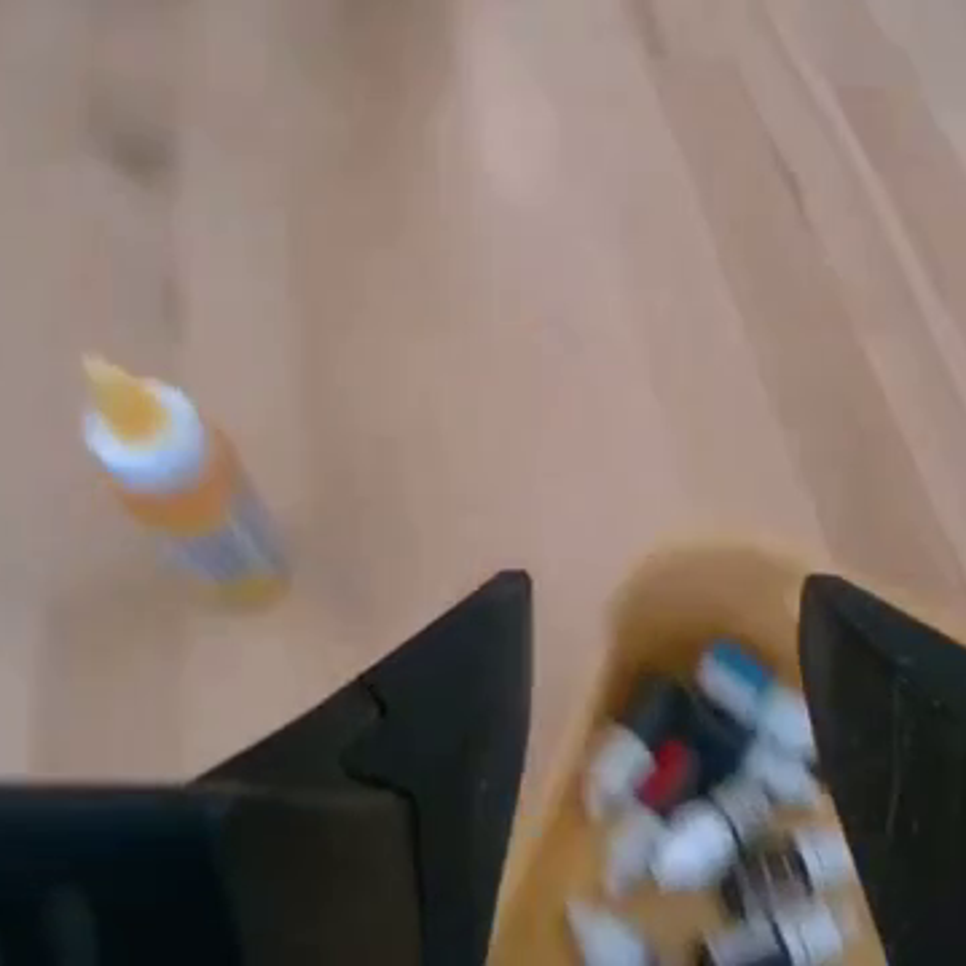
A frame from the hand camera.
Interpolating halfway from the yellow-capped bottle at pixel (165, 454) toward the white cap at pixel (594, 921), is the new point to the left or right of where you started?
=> Right.
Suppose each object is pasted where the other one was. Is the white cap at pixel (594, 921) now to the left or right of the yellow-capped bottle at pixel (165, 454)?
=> Left.
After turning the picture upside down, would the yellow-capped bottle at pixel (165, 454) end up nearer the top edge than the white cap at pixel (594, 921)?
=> No.
